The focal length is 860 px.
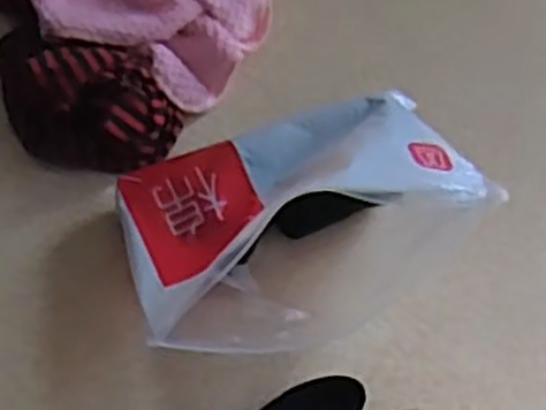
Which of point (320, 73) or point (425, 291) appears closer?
point (425, 291)

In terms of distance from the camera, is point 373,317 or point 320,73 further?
point 320,73

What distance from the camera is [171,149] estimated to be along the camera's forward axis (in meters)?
0.67

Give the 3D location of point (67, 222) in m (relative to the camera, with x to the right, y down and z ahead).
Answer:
(-0.152, 0.013, 0.624)

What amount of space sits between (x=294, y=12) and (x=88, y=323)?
31.7cm

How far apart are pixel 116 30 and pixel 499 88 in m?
0.30

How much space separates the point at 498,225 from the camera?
0.66m

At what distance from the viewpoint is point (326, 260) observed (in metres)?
0.62

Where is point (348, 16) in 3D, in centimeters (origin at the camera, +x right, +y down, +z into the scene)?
(5.9, -15.3, 74.4)

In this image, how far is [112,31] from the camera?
656 mm

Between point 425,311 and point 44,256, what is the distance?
0.27m

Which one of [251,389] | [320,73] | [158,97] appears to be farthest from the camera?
[320,73]

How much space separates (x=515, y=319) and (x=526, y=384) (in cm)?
4.7

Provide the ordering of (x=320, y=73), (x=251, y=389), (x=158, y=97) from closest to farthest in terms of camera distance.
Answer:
(x=251, y=389) < (x=158, y=97) < (x=320, y=73)

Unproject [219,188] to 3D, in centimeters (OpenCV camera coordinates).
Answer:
(-3.8, -1.1, 60.4)

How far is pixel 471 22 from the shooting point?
0.74 m

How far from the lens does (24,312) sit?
0.59 m

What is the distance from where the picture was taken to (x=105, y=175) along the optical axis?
639mm

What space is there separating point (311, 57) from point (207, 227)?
0.662 ft

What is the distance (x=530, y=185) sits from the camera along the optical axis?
0.68 meters

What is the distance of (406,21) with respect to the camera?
745 millimetres

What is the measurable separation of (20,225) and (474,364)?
0.34m

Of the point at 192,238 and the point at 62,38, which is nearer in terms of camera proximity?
the point at 192,238
